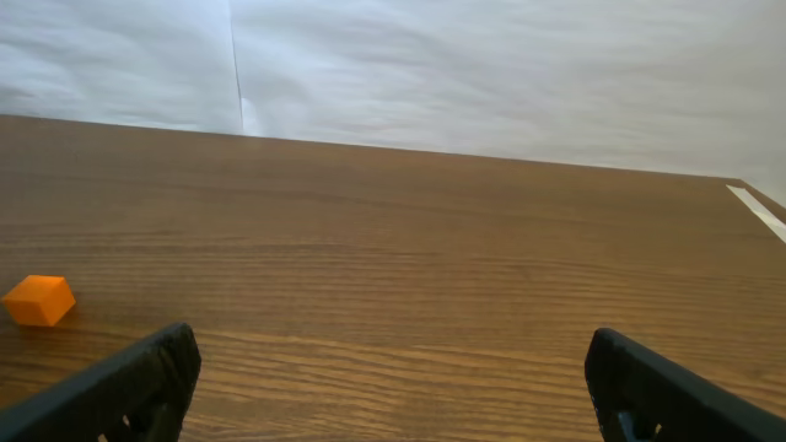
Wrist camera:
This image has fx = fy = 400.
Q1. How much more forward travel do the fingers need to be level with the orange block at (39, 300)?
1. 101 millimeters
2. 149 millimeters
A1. 2

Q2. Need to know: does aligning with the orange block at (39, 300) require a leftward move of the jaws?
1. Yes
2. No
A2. 1

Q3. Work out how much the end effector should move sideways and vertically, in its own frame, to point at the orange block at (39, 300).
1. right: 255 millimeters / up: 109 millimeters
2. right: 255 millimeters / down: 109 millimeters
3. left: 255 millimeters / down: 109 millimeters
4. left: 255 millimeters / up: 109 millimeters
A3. 3

